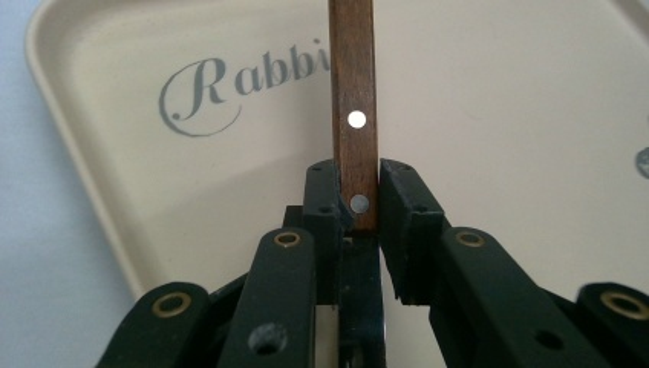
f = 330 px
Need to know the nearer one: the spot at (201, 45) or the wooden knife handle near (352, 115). The wooden knife handle near (352, 115) is the nearer one.
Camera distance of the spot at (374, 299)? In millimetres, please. It's about 93 millimetres away.
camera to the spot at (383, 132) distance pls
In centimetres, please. Roughly 14.7 centimetres.
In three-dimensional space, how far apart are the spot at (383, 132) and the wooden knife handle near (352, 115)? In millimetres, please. ~49 millimetres
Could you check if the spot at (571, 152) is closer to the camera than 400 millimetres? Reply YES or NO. YES
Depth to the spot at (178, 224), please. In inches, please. Depth: 4.3 inches.
